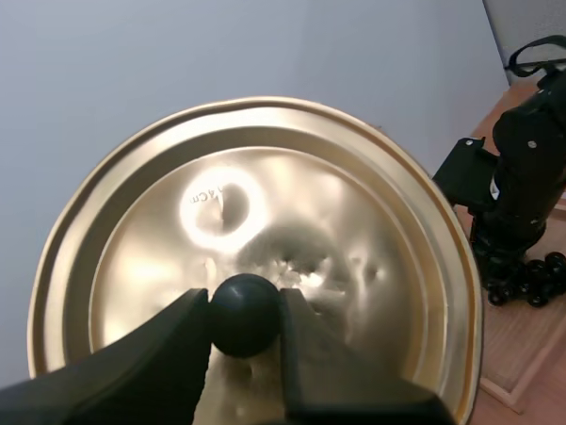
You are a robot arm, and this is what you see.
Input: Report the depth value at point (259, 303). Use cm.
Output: about 12.2 cm
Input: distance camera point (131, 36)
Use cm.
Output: about 38.6 cm
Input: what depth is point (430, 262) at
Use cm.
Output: about 13.6 cm
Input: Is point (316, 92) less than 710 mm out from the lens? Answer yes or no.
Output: yes
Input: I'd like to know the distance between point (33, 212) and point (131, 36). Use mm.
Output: about 213 mm
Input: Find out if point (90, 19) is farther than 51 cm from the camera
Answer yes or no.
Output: no
